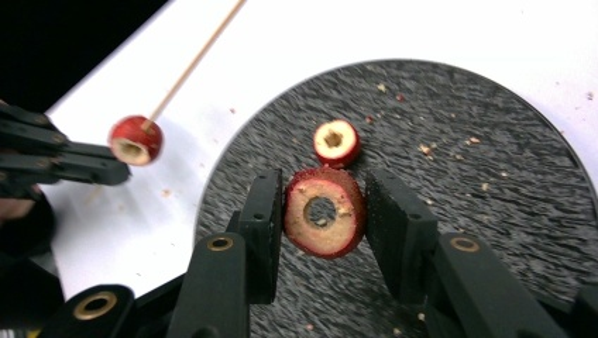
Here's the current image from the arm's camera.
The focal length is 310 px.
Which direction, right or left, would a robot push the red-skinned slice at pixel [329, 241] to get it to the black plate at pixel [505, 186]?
right

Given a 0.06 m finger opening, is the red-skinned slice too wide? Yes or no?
no

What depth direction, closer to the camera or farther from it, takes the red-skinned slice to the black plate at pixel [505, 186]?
farther

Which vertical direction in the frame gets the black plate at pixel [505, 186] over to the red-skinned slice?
down

